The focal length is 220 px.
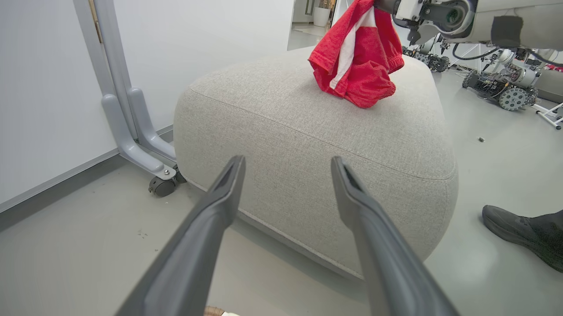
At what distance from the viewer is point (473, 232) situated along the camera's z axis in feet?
2.098

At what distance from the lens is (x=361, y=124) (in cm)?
34.3

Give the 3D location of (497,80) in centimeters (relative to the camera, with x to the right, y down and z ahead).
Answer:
(198.2, -64.6, 186.8)

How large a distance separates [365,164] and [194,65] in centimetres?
69.2

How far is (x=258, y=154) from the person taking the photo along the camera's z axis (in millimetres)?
363

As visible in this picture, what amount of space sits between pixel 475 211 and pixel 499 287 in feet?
0.915

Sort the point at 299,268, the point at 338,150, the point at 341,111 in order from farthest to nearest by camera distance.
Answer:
the point at 299,268 → the point at 341,111 → the point at 338,150

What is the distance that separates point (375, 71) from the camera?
13.51 inches

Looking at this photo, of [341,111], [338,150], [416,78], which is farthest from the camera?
[416,78]

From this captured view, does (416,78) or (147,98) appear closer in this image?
(416,78)

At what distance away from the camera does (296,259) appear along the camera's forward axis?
50.8cm

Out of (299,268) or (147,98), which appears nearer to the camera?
(299,268)

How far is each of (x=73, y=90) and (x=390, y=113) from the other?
26.66 inches

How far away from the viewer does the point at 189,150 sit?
0.450 m

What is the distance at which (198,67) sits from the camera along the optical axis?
2.528ft

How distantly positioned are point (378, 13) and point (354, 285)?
0.549 m

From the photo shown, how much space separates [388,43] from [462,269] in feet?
1.970

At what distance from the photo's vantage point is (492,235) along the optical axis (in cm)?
63.9

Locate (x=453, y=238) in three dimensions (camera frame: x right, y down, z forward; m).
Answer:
(0.507, 0.260, 0.610)

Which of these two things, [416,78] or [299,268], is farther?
[416,78]

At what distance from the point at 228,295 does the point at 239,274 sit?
4.4 cm

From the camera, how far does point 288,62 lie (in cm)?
53.6

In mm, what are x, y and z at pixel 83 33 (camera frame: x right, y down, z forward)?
(-436, -260, 449)
